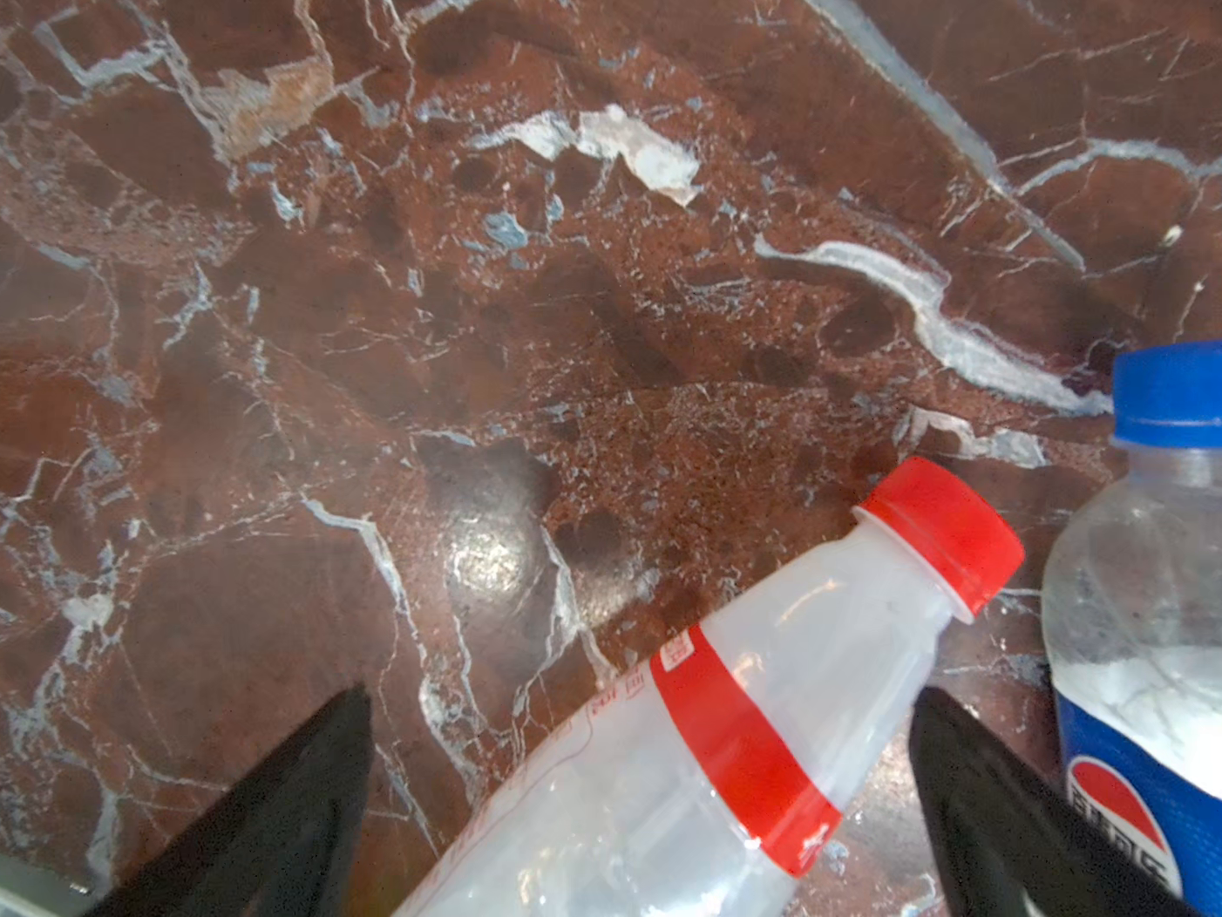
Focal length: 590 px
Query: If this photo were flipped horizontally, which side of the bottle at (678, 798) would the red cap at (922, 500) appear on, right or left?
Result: Left
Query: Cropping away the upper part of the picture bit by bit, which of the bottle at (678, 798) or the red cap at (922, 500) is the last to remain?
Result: The bottle
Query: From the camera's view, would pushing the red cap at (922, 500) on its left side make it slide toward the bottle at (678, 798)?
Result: No
